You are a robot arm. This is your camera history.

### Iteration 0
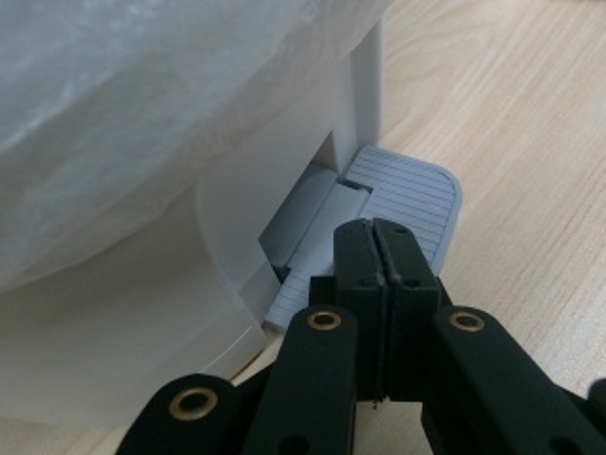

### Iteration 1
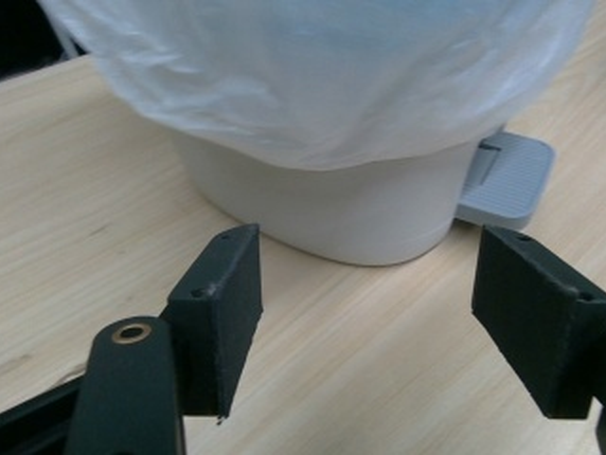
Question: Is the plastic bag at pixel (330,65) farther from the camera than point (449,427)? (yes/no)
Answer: no

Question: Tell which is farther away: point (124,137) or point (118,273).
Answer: point (124,137)

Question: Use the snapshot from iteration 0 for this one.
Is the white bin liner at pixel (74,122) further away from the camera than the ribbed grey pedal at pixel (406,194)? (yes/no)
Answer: no

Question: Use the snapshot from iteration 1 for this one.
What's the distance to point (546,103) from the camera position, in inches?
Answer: 11.6 inches

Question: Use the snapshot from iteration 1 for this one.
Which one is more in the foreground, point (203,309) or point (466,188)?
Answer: point (203,309)

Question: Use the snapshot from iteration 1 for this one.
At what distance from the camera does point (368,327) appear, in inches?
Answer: 7.4 inches

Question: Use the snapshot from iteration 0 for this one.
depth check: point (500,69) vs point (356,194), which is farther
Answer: point (500,69)

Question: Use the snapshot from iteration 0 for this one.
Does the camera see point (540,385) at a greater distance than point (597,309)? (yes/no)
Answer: no

